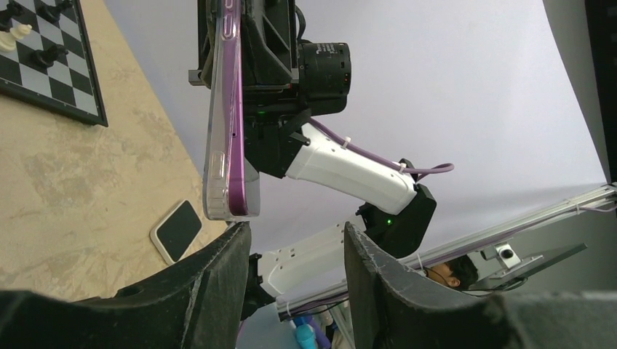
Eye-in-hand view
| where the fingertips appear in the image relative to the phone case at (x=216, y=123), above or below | below |
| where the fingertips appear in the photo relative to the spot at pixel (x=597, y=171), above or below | below |
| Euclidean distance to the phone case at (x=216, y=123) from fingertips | 60 mm |
